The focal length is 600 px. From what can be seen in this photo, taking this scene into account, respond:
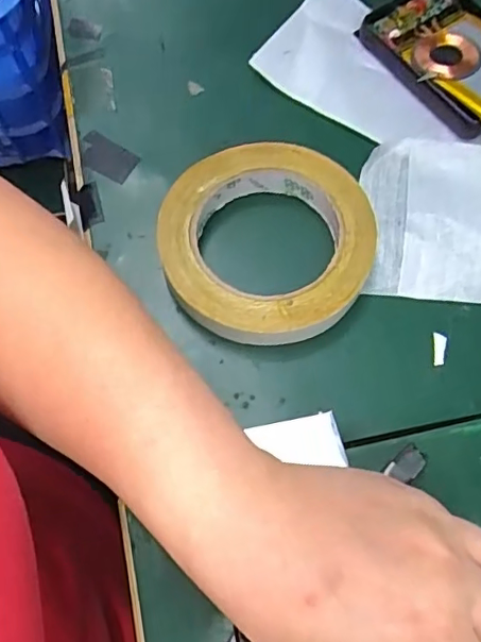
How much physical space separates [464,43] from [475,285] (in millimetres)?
161

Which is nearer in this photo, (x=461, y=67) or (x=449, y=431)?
(x=449, y=431)

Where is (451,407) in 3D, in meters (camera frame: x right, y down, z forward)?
(0.109, 0.045, 0.303)

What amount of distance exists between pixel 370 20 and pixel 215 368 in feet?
0.82

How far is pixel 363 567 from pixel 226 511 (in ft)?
0.17

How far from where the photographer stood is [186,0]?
41.8 cm

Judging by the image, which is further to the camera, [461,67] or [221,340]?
[461,67]

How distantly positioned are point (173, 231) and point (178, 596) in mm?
187

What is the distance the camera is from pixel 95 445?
0.23 m

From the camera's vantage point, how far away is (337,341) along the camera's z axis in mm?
314

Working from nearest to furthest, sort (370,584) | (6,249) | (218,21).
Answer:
(370,584) < (6,249) < (218,21)

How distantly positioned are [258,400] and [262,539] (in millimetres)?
104

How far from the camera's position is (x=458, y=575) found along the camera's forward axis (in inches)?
7.99

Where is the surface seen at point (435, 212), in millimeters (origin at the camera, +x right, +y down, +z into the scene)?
(106, -58, 325)

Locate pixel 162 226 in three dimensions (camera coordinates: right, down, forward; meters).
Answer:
(-0.041, -0.050, 0.324)

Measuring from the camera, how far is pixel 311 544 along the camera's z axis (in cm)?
20.4

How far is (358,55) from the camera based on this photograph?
393mm

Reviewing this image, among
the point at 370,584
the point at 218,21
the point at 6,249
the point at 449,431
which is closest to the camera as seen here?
the point at 370,584

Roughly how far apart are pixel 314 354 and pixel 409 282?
0.224 feet

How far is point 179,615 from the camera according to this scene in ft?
0.94

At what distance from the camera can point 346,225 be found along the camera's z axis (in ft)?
1.06

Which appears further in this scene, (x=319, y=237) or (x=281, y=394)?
(x=319, y=237)

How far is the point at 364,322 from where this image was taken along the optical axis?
319 millimetres
